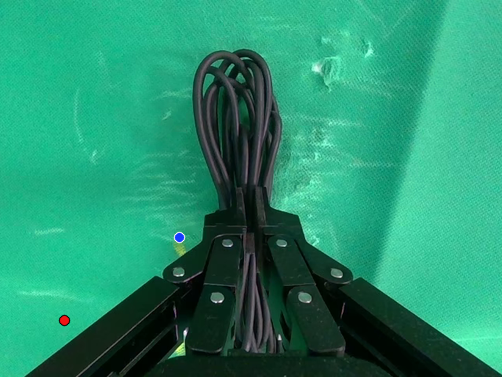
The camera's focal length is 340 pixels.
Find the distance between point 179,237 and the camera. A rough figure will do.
Point 179,237 sits about 8 inches away.
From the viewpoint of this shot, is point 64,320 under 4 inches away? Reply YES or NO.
NO
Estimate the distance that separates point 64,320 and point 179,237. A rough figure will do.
Looks like 4 inches.
